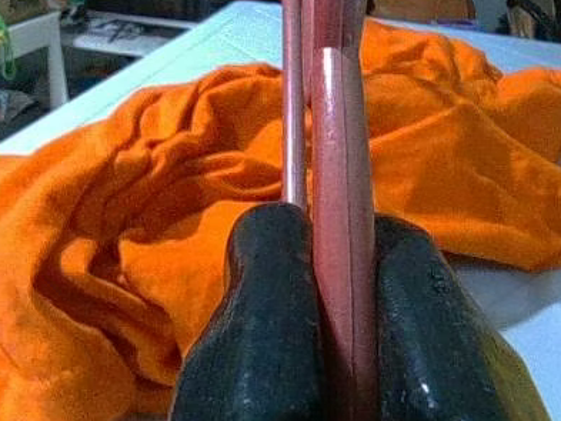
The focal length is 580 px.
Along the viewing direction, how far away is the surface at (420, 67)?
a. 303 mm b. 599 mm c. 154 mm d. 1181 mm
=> a
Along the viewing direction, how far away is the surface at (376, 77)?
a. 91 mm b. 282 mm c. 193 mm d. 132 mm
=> b
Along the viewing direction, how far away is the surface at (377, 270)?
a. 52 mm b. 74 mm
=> b
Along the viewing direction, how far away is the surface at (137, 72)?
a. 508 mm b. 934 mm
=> a
